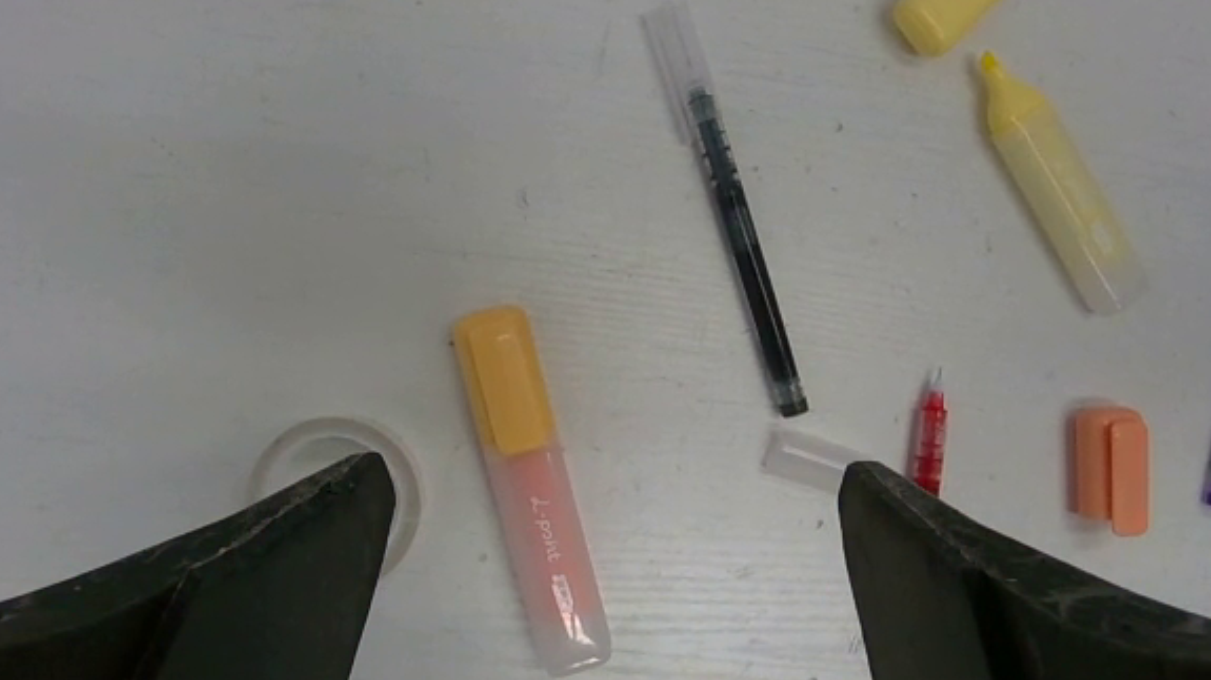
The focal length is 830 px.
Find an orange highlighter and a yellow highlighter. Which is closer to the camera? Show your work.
Orange highlighter: pixel (531, 487), depth ~ 25.6 cm
Yellow highlighter: pixel (1058, 184), depth ~ 29.0 cm
Compare the depths: 25.6 < 29.0
Answer: orange highlighter
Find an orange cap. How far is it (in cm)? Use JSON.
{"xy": [1110, 468], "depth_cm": 29.1}
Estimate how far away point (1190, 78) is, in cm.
31.2
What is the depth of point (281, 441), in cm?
25.6
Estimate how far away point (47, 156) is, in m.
0.243
